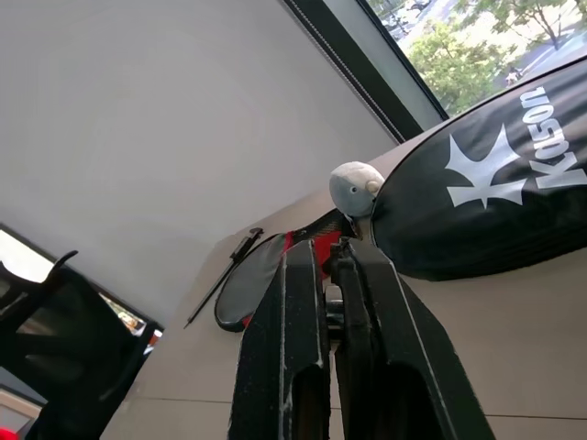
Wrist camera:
1. Let me know the depth of the point at <165, 340>. Tell me briefly.
Somewhere near 27.8 in.
2. I'd like to know which is nearer the camera: the point at <537, 192> or the point at <71, 279>. Answer in a sentence.
Pretty sure it's the point at <537, 192>.
3. Could you check if the point at <221, 247> is closer to the camera than 65 in?
yes
